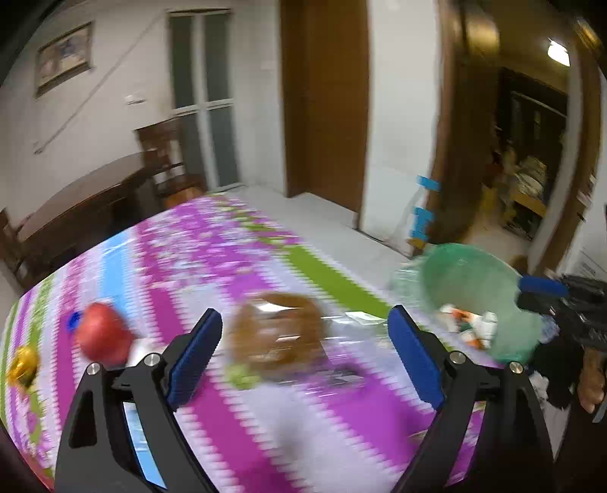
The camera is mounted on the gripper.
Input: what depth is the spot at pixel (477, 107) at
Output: 104.4 cm
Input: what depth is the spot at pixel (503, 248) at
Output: 158.1 cm
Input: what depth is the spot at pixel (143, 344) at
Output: 19.6 cm
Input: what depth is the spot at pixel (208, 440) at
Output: 14.1 cm
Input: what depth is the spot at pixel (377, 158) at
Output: 135.3 cm
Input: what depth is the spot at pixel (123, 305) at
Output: 26.6 cm
